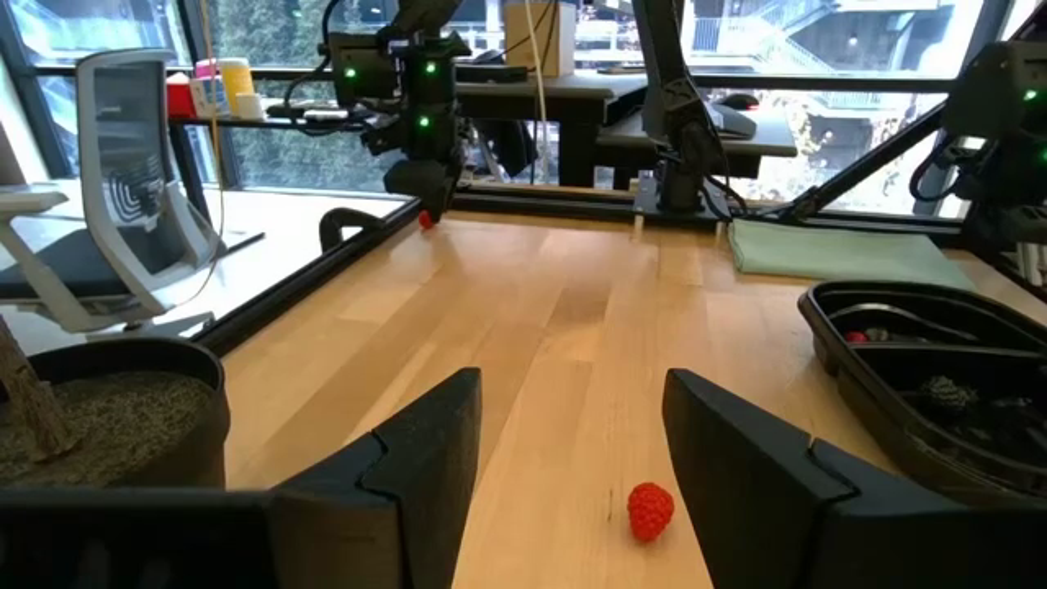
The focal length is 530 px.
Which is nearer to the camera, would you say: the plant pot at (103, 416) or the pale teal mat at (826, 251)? plant pot
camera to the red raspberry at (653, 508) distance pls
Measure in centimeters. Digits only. 28.1
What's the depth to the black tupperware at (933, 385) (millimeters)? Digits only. 364
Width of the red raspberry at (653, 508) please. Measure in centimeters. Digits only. 2.3
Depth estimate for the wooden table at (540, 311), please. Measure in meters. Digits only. 0.525
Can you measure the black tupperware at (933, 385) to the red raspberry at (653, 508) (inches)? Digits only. 9.3
